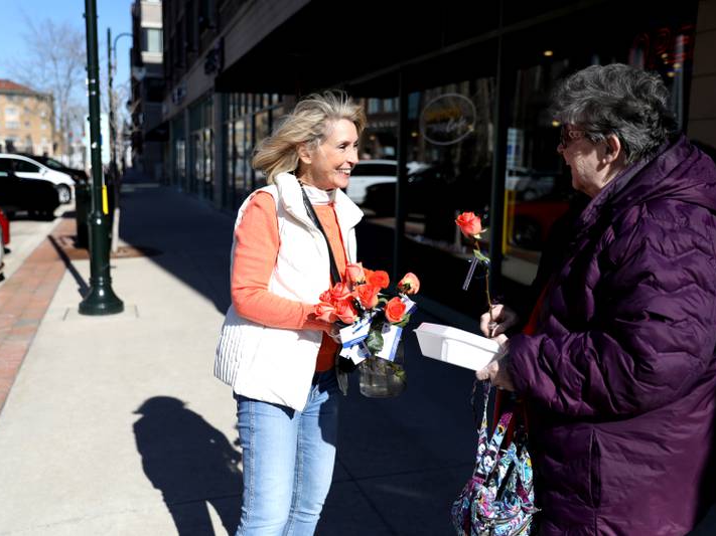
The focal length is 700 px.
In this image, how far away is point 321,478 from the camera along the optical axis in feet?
8.05

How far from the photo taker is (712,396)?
5.63 feet

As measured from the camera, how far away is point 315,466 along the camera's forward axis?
2.44 m

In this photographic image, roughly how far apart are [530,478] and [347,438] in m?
2.43

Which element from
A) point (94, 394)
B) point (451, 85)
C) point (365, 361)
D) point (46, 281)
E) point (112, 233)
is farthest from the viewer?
point (112, 233)

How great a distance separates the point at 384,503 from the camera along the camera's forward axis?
343 cm

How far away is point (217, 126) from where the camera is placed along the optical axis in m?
19.8

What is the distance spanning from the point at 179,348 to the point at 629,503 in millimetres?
4924

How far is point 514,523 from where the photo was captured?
6.01 feet

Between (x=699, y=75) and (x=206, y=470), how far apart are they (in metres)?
3.50

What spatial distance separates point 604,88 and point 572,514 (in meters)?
1.05

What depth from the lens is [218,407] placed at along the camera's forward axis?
468 centimetres

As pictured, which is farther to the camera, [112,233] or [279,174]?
[112,233]

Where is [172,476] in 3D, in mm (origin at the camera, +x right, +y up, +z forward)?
(-981, -1103, 3658)

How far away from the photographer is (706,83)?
3895mm

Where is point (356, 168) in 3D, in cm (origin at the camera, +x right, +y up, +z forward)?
(-2, 136, 952)

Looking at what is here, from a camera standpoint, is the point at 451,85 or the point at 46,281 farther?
the point at 46,281

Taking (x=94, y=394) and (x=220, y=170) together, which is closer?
(x=94, y=394)

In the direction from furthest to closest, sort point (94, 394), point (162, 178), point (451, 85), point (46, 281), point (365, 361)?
point (162, 178), point (46, 281), point (451, 85), point (94, 394), point (365, 361)

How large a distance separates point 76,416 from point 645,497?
376 centimetres

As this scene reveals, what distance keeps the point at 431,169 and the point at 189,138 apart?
21387 mm

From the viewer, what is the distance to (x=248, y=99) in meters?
16.3

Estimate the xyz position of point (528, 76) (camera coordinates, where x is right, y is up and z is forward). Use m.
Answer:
(1.52, 1.71, 6.23)
